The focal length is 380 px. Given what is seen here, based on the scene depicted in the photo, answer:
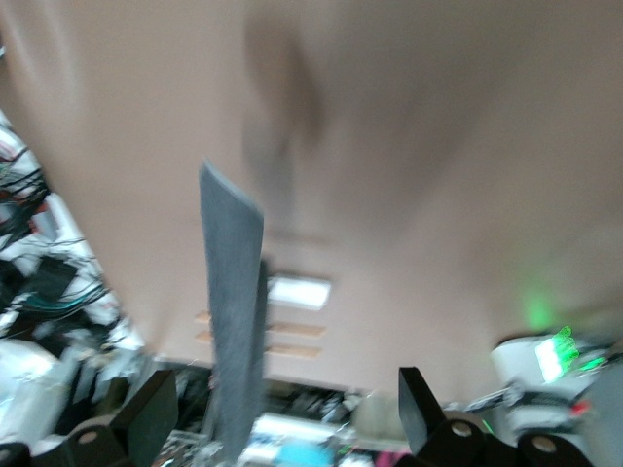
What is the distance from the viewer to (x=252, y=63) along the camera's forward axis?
385mm

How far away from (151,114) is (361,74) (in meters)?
0.25

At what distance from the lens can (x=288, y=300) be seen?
2.515 feet

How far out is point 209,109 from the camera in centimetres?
43.3

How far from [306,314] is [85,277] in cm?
48.4

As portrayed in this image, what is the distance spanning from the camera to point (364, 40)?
36.0 centimetres

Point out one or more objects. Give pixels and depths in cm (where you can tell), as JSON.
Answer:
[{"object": "rack", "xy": [296, 331], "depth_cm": 88.3}, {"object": "towel", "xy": [234, 321]}]

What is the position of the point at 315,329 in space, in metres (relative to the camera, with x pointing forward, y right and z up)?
(0.863, 0.004, -0.216)

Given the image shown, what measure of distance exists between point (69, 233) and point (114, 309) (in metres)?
0.31

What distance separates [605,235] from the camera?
20.64 inches

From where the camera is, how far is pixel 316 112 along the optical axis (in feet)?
1.38

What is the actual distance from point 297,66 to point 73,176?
14.82 inches

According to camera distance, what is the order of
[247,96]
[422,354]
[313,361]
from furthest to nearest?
[313,361] → [422,354] → [247,96]

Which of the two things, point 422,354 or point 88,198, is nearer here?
point 88,198

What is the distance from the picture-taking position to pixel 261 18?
353 millimetres

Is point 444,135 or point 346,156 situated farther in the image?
point 346,156

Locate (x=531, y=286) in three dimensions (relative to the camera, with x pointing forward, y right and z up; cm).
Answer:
(64.2, 37.3, -8.9)

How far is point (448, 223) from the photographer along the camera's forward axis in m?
0.54
